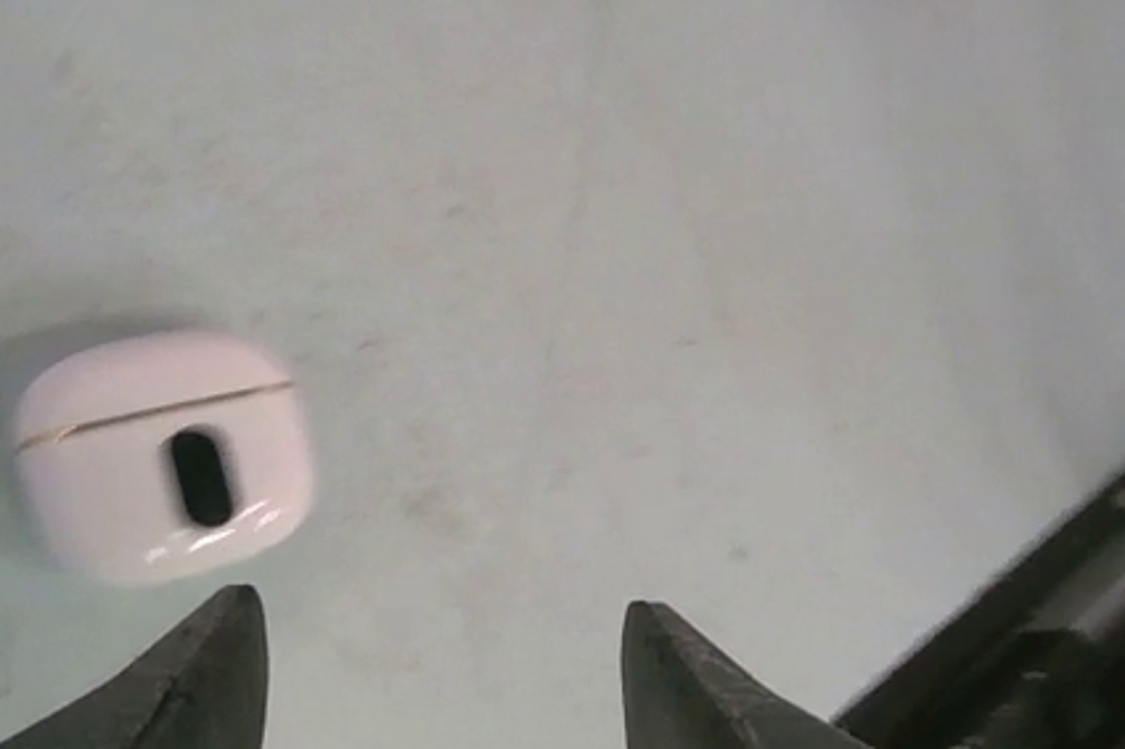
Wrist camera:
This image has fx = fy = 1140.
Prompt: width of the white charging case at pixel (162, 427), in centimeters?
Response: I'd put it at 5.2 cm.

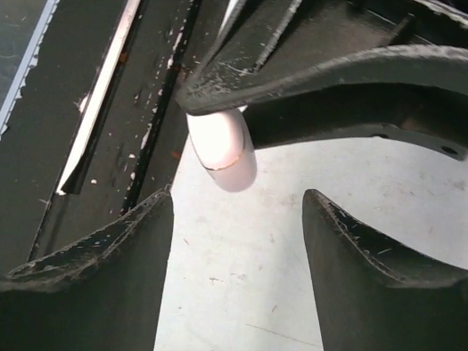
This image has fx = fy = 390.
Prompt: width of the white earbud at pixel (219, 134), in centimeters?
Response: I'd put it at 2.6 cm.

